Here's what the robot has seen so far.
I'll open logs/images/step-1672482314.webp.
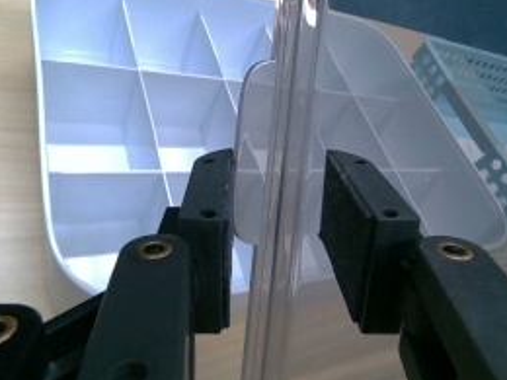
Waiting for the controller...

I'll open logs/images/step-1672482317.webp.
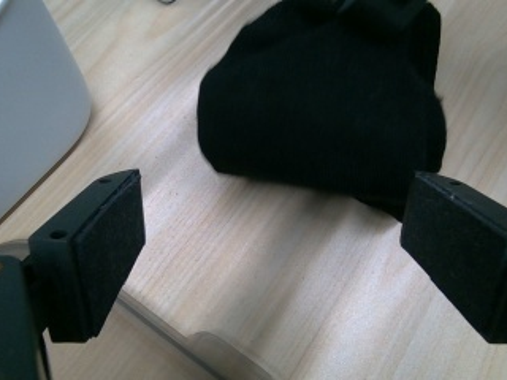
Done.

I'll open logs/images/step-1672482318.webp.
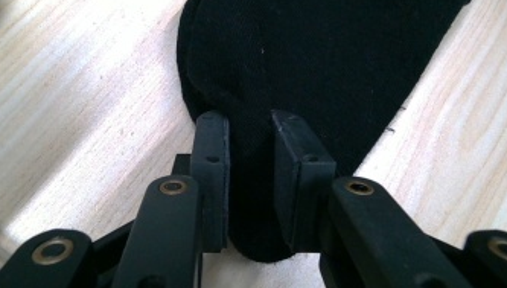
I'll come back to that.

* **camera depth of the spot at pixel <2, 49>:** 10.3cm
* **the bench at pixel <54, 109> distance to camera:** 10.3cm
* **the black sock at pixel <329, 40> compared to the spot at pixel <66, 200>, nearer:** the spot at pixel <66, 200>
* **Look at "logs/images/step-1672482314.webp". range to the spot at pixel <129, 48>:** 28.6cm
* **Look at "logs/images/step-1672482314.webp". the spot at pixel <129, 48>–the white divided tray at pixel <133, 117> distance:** 5.0cm
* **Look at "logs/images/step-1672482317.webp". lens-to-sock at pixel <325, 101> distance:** 12.6cm
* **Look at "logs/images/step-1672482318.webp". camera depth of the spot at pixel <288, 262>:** 11.0cm
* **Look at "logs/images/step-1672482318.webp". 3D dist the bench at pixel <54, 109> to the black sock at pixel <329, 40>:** 9.8cm
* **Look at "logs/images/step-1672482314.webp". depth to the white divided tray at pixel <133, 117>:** 27.9cm
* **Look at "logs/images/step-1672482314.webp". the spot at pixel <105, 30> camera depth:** 31.5cm
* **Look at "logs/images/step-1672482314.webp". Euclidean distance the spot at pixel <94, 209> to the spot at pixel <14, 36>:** 17.1cm
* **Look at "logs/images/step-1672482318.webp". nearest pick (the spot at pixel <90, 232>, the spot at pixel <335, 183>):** the spot at pixel <335, 183>
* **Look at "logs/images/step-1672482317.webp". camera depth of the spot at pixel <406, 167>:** 12.1cm
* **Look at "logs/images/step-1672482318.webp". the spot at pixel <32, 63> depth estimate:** 10.4cm
